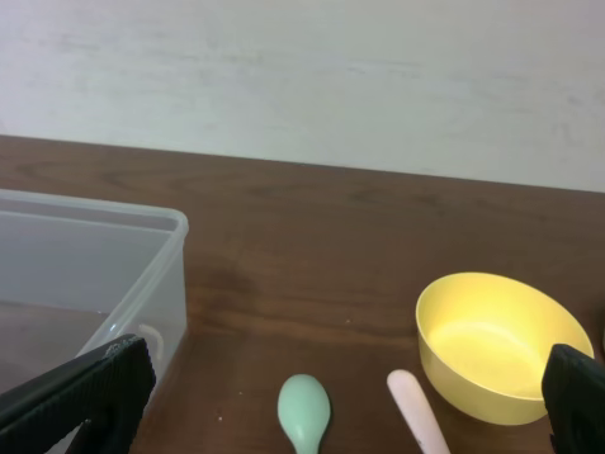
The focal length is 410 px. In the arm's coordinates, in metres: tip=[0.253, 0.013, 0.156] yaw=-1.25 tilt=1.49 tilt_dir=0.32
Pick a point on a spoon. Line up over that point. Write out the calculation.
Spoon: at (303, 405)
Spot straight below the gripper: below the picture
Error right in the picture ≈ -0.020 m
Error up in the picture ≈ 0.107 m
Picture right, in the arm's axes = (cos(yaw), sin(yaw)) = (cos(-1.25), sin(-1.25)) = (0.315, -0.949)
Picture up, in the arm's axes = (-sin(yaw), cos(yaw)) = (0.949, 0.315)
Move = error right · picture right + error up · picture up = -0.020 · (0.315, -0.949) + 0.107 · (0.949, 0.315) = (0.095, 0.053) m
Target = tip + move = (0.253, 0.013) + (0.095, 0.053) = (0.348, 0.066) m
Length of the move = √(0.095² + 0.053²) = 0.109 m
Lined up before the move (within 0.02 m)? 0.109 ≥ 0.02, so no
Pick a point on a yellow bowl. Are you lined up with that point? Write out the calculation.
Yellow bowl: at (492, 325)
Spot straight below the gripper: below the picture
Error right in the picture ≈ 0.130 m
Error up in the picture ≈ 0.195 m
Picture right, in the arm's axes = (cos(yaw), sin(yaw)) = (cos(-1.25), sin(-1.25)) = (0.315, -0.949)
Picture up, in the arm's axes = (-sin(yaw), cos(yaw)) = (0.949, 0.315)
Move = error right · picture right + error up · picture up = 0.130 · (0.315, -0.949) + 0.195 · (0.949, 0.315) = (0.226, -0.062) m
Target = tip + move = (0.253, 0.013) + (0.226, -0.062) = (0.479, -0.049) m
Length of the move = √(0.226² + (-0.062)²) = 0.234 m
Lined up (within 0.02 m)? 0.234 ≥ 0.02, so no
